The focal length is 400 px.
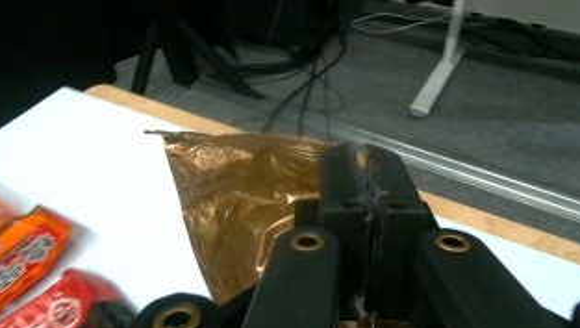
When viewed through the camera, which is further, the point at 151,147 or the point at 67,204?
the point at 151,147

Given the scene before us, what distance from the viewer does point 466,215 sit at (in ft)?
1.400

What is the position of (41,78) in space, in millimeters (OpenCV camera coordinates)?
(-754, -260, 1269)

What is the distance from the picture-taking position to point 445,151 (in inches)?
52.83

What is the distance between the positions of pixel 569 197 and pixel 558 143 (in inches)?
9.52

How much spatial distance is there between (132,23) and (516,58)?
1.569 metres

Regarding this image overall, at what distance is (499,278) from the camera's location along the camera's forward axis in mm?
61

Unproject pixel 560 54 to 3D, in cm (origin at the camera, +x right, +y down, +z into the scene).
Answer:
(116.5, -47.2, 164.8)

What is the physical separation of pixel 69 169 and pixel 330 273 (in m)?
0.535

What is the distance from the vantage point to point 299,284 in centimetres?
6.3

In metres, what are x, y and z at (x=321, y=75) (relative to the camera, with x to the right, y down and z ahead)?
(0.137, -0.381, 1.719)

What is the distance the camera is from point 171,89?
1.747 meters

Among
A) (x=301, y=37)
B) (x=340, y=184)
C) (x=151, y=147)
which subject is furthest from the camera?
(x=301, y=37)

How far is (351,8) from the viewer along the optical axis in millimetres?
1870

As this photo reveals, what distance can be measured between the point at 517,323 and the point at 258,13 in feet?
5.156

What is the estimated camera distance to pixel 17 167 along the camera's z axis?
1.738 feet

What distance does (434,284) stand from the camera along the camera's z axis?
0.213 feet

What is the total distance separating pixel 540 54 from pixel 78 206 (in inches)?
73.05

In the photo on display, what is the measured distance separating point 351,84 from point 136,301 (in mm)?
1401

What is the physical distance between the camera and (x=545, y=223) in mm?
1110

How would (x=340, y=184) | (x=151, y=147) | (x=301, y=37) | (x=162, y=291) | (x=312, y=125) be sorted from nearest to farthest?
(x=340, y=184) < (x=162, y=291) < (x=151, y=147) < (x=312, y=125) < (x=301, y=37)

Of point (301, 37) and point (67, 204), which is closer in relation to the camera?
point (67, 204)
